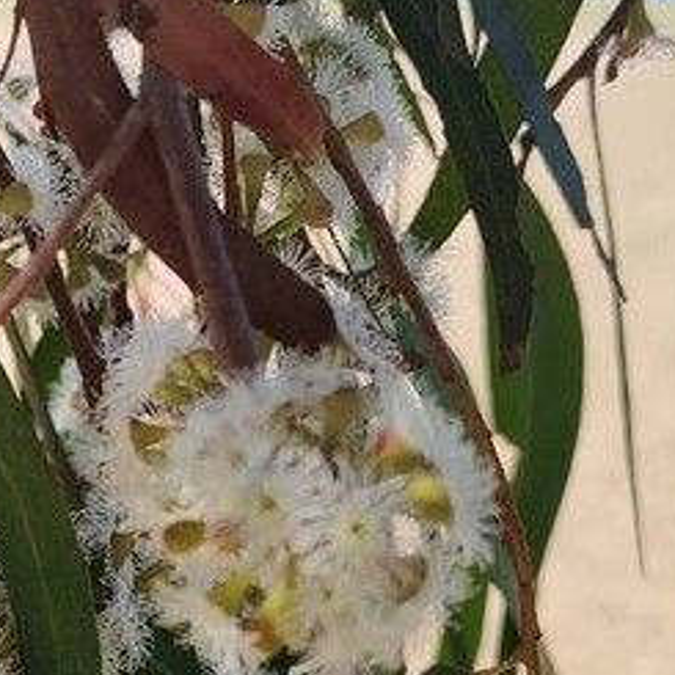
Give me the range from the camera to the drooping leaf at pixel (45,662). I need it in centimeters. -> 61.0 cm
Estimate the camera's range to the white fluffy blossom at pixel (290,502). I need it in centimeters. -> 46.0 cm
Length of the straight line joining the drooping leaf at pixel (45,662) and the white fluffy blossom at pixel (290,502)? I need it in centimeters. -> 15.9 cm
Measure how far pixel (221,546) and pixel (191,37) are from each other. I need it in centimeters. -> 8.0 cm
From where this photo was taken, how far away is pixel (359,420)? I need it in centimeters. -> 47.3 cm
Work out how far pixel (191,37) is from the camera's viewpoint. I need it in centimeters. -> 49.5 cm
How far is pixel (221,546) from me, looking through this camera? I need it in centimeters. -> 47.1 cm
